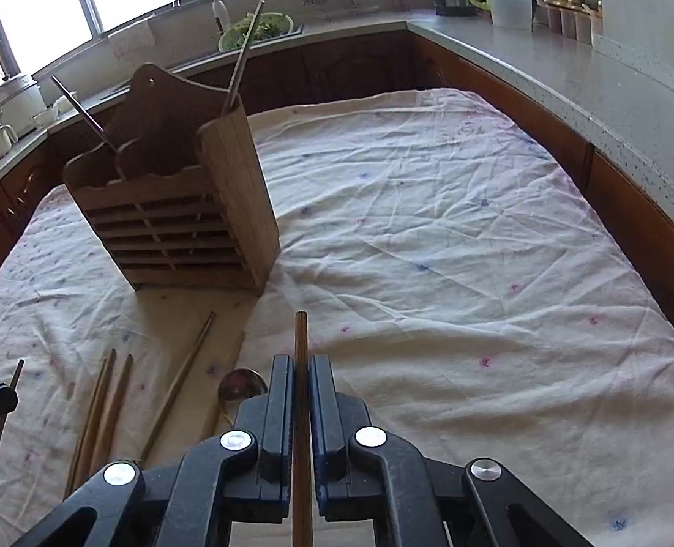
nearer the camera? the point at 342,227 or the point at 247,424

The point at 247,424 is nearer the lens.

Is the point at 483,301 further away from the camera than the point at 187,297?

no

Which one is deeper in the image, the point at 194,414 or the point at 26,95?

Farther: the point at 26,95

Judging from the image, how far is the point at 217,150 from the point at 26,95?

About 1823 mm.

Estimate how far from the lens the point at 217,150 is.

Roughly 222 mm from the viewpoint.

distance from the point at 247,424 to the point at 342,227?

264 mm

